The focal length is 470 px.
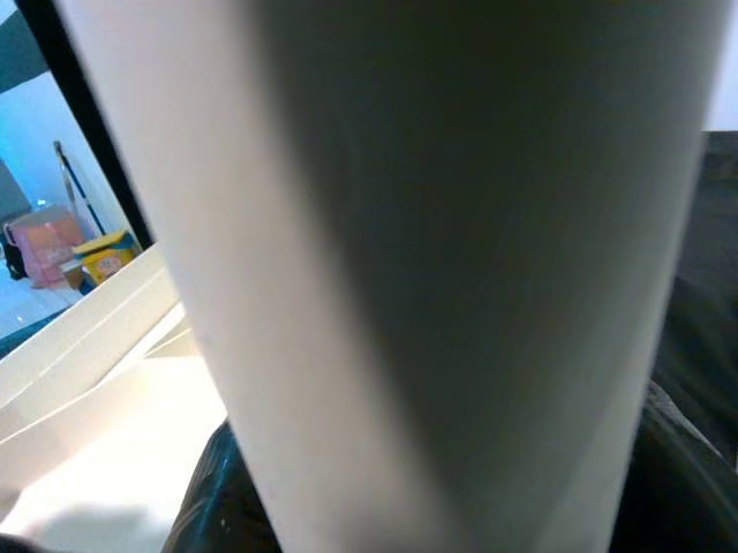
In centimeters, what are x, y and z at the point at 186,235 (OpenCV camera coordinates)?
(-2.1, -0.4, 5.4)

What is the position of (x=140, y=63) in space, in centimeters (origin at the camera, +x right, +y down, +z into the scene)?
(-2.3, -2.1, 4.7)

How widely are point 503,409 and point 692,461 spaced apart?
0.099 ft

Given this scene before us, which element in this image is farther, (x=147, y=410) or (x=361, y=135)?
(x=147, y=410)

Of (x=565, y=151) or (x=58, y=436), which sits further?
(x=58, y=436)

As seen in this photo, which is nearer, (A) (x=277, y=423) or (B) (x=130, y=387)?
(A) (x=277, y=423)

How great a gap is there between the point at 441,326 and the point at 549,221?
0.051ft

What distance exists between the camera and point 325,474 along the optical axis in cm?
5.8

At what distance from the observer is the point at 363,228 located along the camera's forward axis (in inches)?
1.78

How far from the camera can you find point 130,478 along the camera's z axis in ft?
0.74

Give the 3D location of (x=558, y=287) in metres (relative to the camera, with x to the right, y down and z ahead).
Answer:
(0.021, 0.002, 0.051)

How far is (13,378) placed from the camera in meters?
0.29

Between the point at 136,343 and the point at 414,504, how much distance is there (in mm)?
313

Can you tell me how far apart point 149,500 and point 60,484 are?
0.172ft

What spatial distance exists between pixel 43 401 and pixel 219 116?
0.30 metres

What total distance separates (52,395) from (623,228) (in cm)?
31.9

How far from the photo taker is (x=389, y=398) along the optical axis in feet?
0.17

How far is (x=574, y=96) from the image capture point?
0.146ft

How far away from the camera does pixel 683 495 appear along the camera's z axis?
0.06 m

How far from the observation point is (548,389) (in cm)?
5.4

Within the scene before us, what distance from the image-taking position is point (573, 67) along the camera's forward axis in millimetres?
43
